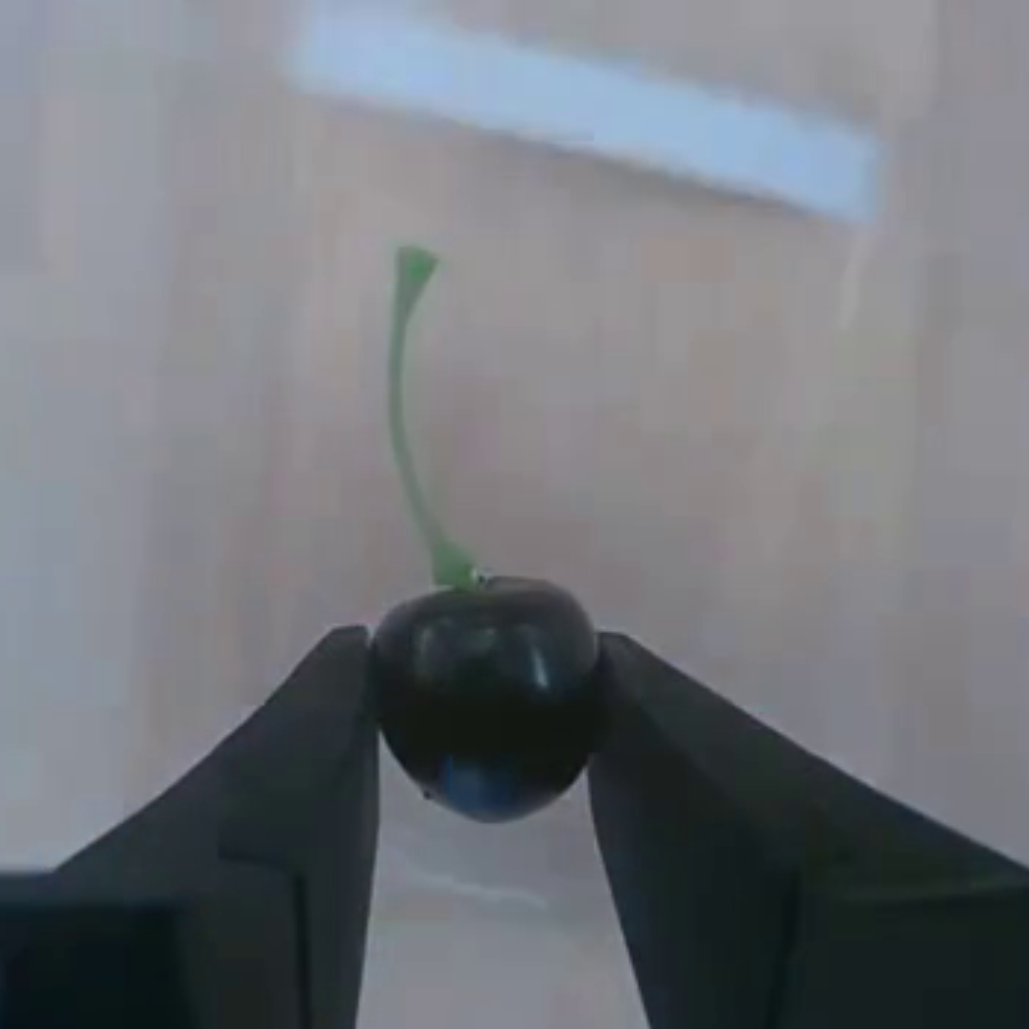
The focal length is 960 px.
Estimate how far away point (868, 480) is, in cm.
12.9
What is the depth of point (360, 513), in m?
0.147
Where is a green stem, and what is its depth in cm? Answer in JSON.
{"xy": [416, 274], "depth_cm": 14.3}
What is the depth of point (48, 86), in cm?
15.8
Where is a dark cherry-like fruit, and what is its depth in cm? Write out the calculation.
Location: (486, 651)
Endpoints: (464, 588), (522, 816)
Apparent size = sqrt((522 - 464)^2 + (816 - 588)^2) = 235 px
Physical size: about 2.4 cm
Depth = focal length * physical size / apparent size = 960 * 2.4 / 235 = 9.8 cm
